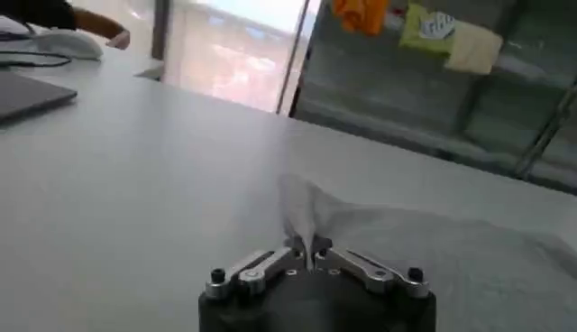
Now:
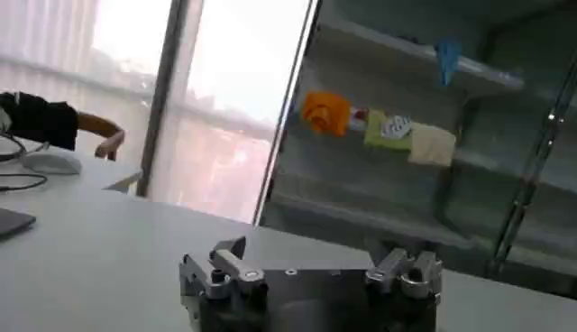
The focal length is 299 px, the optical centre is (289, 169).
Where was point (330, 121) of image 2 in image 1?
[365, 16]
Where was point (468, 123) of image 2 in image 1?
[513, 25]
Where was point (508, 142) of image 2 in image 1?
[559, 47]
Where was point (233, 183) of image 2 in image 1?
[247, 92]
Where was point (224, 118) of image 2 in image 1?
[237, 17]
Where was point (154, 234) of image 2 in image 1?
[201, 119]
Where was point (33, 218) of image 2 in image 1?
[75, 93]
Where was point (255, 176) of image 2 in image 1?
[271, 85]
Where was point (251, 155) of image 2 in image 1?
[266, 61]
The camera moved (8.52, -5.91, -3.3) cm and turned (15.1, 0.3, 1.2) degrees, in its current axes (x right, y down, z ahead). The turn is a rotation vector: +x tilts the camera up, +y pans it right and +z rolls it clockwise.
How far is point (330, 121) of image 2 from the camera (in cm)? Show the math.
Match in image 1: (365, 16)
Lens distortion: small
Without the rotation = (365, 16) rotated by (-15.1, -0.3, -1.2) degrees = (354, 104)
Parallax in x = 354 − 330 = 24 px
Pixels from centre = 354 − 289 = 65 px
Depth = (focal length × move right − pixels from centre × move ahead) ÷ parallax = (299 × 8.52 − 65 × (-3.3)) ÷ 24 = (2547.48 − (-214.5)) ÷ 24 = 2761.98 ÷ 24 = 115.1 cm
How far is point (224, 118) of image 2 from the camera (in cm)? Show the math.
Match in image 1: (237, 17)
Lens distortion: small
Without the rotation = (237, 17) rotated by (-15.1, -0.3, -1.2) degrees = (238, 107)
Parallax in x = 238 − 224 = 14 px
Pixels from centre = 238 − 289 = -51 px
Depth = (focal length × move right − pixels from centre × move ahead) ÷ parallax = (299 × 8.52 − (-51) × (-3.3)) ÷ 14 = (2547.48 − 168.3) ÷ 14 = 2379.18 ÷ 14 = 169.9 cm
